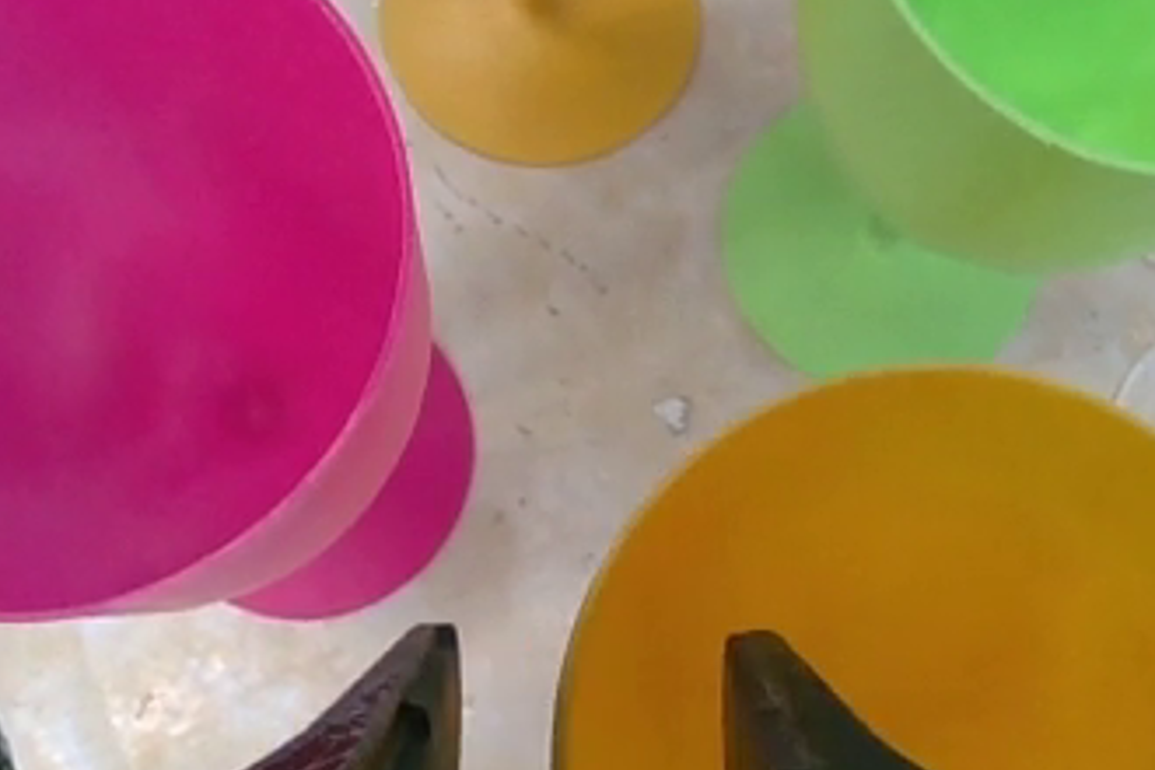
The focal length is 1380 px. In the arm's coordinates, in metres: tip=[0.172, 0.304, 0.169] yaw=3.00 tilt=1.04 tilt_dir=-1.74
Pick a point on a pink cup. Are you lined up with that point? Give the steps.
Pink cup: at (26, 281)
Going straight down, the gripper lands at: (595, 652)
Offset right in the image ≈ -0.083 m
Offset up in the image ≈ 0.056 m
Image right, in the arm's axes = (cos(yaw), sin(yaw)) = (cos(3.00), sin(3.00)) = (-0.990, 0.141)
Image up, in the arm's axes = (-sin(yaw), cos(yaw)) = (-0.141, -0.990)
Move = offset right * image right + offset up * image up = -0.083 * (-0.990, 0.141) + 0.056 * (-0.141, -0.990) = (0.074, -0.067) m
Goal = tip + move = (0.172, 0.304) + (0.074, -0.067) = (0.246, 0.237) m
Length of the move = sqrt(0.074^2 + (-0.067)^2) = 0.100 m
Lined up (within 0.02 m)? 0.100 >= 0.02, so no
